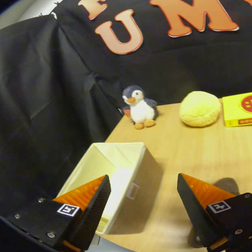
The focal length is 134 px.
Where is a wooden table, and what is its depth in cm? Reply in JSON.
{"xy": [225, 153], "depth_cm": 35.8}
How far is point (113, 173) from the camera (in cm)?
45.6
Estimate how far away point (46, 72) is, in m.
0.716
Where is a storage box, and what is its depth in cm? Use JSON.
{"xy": [117, 174], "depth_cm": 45.3}
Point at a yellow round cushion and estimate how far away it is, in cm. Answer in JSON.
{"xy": [200, 109], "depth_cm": 45.5}
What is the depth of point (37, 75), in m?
0.660
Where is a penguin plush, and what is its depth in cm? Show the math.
Location: (140, 106)
Edge pixels: (129, 110), (153, 100)
Apparent size = sqrt((153 - 129)^2 + (110 - 100)^2) = 26 px
Actual size ≈ 12.8 cm
Depth = focal length * actual size / apparent size = 134 * 12.8 / 26 = 66.0 cm
